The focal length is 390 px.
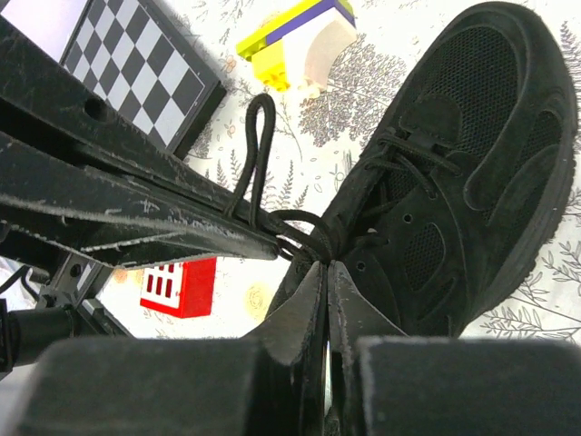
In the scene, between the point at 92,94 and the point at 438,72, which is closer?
the point at 92,94

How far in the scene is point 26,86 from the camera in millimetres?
128

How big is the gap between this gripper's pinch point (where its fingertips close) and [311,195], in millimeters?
163

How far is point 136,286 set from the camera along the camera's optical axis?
0.444m

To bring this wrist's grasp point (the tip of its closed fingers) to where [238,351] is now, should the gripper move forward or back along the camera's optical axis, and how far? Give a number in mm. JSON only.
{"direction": "back", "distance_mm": 114}

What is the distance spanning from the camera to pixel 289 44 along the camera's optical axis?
296mm

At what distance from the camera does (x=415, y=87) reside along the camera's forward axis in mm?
194

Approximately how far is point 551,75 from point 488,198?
64 mm

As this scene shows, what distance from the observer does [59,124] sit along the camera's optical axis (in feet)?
0.439

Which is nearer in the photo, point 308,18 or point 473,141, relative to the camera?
point 473,141

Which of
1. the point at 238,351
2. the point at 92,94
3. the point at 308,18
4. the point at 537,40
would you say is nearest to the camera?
the point at 238,351

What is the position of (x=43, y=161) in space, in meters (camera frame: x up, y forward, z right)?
(0.018, 0.131, -0.077)

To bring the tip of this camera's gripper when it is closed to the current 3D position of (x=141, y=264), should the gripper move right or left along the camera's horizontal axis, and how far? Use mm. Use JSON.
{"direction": "left", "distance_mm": 81}

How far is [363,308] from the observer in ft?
0.314

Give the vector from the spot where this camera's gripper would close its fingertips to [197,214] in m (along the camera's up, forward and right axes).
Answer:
(0.021, 0.001, -0.049)

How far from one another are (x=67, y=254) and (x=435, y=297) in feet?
0.541

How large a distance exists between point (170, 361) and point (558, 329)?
227 mm

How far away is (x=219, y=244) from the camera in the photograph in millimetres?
163

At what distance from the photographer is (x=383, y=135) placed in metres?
0.188

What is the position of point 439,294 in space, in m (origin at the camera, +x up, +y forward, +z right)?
(-0.035, 0.173, 0.068)

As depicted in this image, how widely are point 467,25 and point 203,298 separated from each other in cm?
29.1

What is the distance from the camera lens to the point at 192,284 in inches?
13.70

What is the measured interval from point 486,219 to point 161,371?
172mm

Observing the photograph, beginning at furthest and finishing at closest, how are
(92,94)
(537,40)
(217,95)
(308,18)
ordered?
(217,95), (308,18), (537,40), (92,94)

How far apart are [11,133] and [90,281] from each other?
1.211ft

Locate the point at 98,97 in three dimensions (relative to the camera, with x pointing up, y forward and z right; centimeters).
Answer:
(4.1, 14.2, -6.5)

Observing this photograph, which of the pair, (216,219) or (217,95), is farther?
(217,95)
